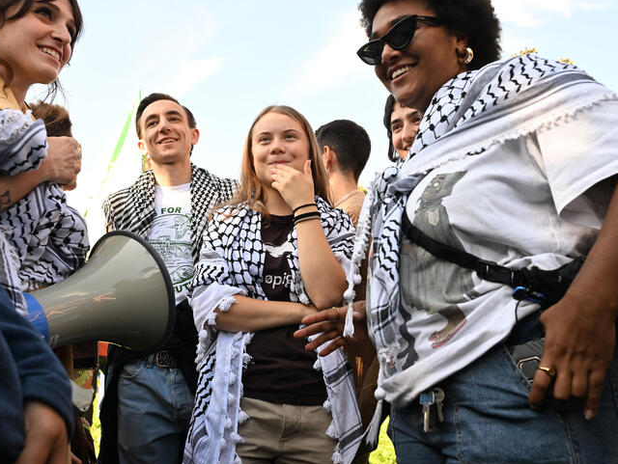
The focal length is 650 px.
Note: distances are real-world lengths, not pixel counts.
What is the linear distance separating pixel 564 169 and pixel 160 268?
1529mm

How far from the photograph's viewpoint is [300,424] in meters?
2.60

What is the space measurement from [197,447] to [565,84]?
1.94 metres

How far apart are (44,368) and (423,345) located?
0.91 meters

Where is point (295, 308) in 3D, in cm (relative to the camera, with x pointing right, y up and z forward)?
(-5, -32, 272)

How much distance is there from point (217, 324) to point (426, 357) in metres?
1.41

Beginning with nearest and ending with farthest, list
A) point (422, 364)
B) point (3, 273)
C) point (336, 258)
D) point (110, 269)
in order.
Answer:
point (422, 364), point (3, 273), point (110, 269), point (336, 258)

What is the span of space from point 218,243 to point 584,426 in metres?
1.87

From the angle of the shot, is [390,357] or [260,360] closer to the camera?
[390,357]

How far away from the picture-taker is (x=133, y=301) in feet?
7.71

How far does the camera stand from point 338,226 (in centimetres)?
304

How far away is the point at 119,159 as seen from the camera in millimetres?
11514

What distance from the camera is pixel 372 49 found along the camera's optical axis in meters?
2.14

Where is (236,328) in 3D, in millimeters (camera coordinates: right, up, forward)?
(-308, -408, 2747)

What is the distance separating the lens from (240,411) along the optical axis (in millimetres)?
2614

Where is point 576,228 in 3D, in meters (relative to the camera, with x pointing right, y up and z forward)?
(0.60, 0.01, 1.47)

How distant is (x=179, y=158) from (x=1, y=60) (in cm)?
169

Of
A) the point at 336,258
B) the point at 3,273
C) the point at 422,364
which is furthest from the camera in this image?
the point at 336,258

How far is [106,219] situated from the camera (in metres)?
3.93

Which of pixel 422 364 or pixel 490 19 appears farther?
pixel 490 19

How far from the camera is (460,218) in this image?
1.53 metres

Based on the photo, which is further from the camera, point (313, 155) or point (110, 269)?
point (313, 155)

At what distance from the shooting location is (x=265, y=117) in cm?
328
